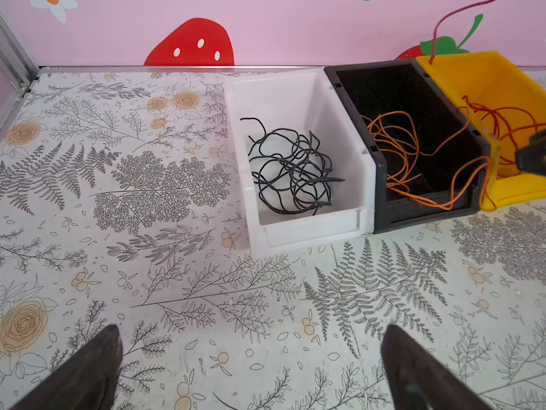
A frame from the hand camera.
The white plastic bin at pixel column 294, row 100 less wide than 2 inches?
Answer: No.
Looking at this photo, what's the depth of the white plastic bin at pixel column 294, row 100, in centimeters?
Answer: The depth is 32.6 centimeters.
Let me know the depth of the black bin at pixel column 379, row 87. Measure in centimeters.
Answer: The black bin at pixel column 379, row 87 sits about 34.1 centimeters away.
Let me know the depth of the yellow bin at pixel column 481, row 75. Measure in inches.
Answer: 14.0 inches or so.
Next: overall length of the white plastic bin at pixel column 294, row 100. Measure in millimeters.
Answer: Best guess, 183 millimeters.
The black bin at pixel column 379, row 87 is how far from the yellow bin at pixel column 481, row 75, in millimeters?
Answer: I'd say 147 millimeters.
